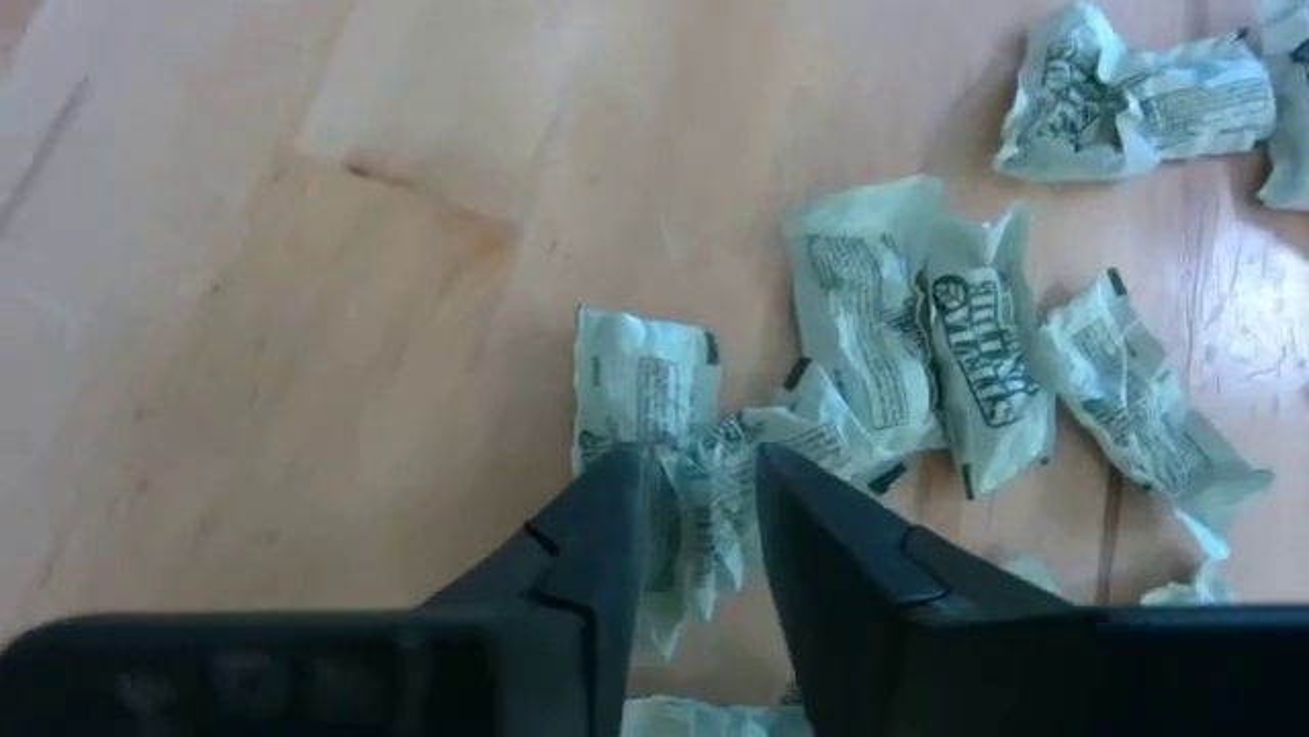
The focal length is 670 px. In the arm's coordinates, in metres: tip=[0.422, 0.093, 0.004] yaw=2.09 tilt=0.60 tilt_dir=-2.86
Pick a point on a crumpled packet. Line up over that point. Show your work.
Crumpled packet: at (704, 502)
Where the gripper would land: (703, 481)
Gap right in the image ≈ 0.000 m
Gap up in the image ≈ -0.004 m
Image right, in the arm's axes = (cos(yaw), sin(yaw)) = (cos(2.09), sin(2.09)) = (-0.496, 0.868)
Image up, in the arm's axes = (-sin(yaw), cos(yaw)) = (-0.868, -0.496)
Move = gap right * image right + gap up * image up = 0.000 * (-0.496, 0.868) + (-0.004) * (-0.868, -0.496) = (0.003, 0.002) m
Goal = tip + move = (0.422, 0.093) + (0.003, 0.002) = (0.425, 0.095) m
Distance to move = sqrt(0.003^2 + 0.002^2) = 0.004 m
Lined up before moving (within 0.02 m)? 0.004 < 0.02, so yes
